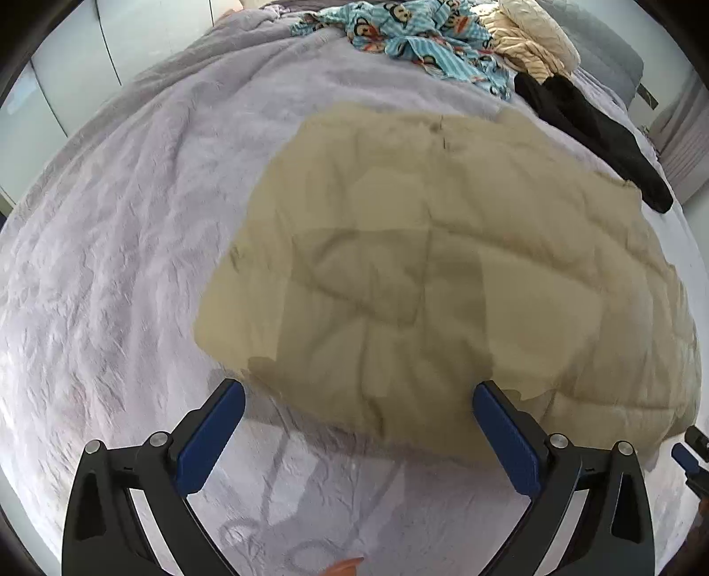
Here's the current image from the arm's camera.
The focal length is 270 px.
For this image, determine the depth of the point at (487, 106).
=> Looks like 281 mm.
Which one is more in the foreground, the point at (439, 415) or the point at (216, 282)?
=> The point at (439, 415), it seems.
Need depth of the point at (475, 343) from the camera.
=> The point at (475, 343) sits about 122 mm away.
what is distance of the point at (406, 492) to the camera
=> I'd estimate 123 mm.
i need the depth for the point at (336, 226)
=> It's roughly 142 mm from the lens.
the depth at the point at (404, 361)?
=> That's 125 mm.
